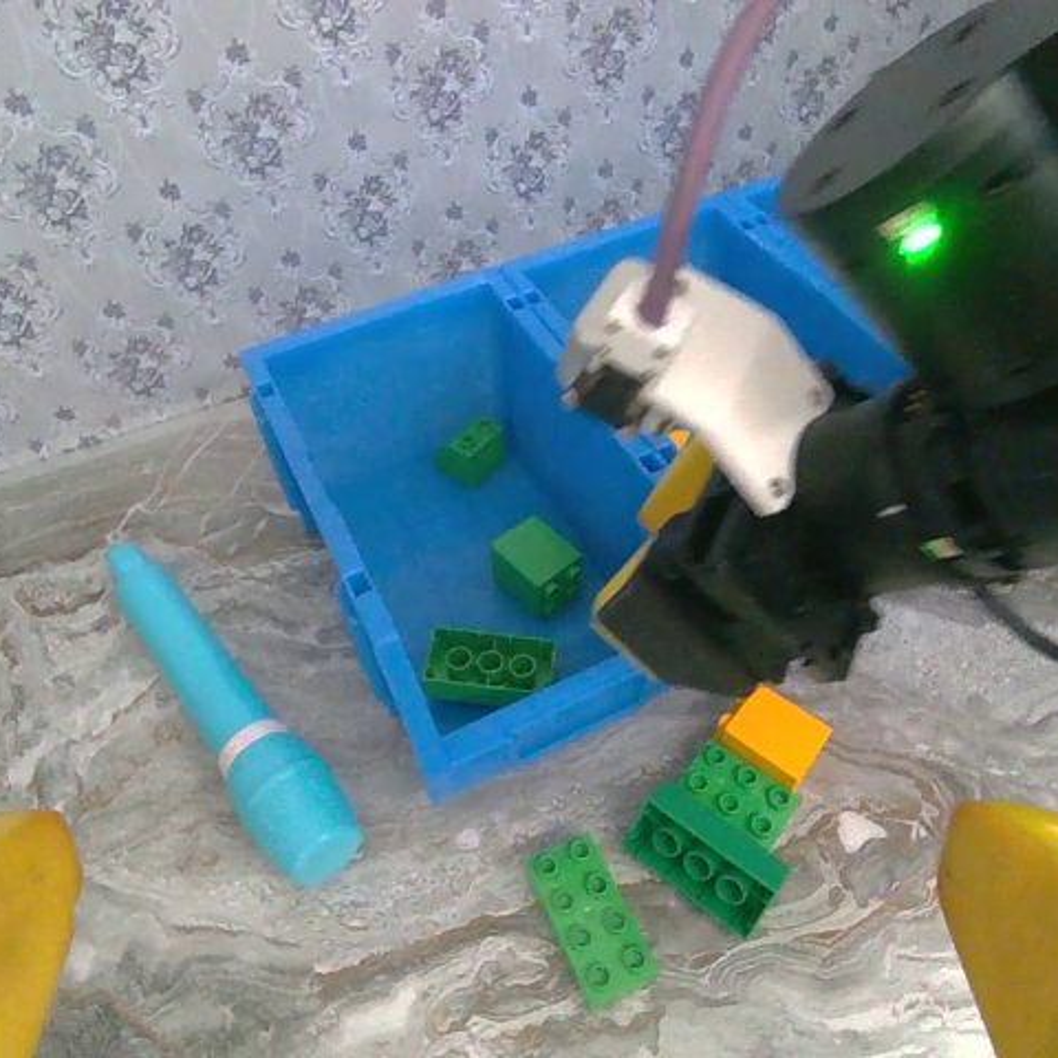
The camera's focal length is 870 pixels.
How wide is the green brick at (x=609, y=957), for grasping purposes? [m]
0.031 m

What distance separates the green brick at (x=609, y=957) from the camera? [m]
0.351 m

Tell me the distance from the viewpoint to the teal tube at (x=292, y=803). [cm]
37.3 cm

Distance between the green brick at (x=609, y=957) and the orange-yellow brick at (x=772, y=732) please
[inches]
4.8 in

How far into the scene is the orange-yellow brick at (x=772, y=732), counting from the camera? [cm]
39.5 cm

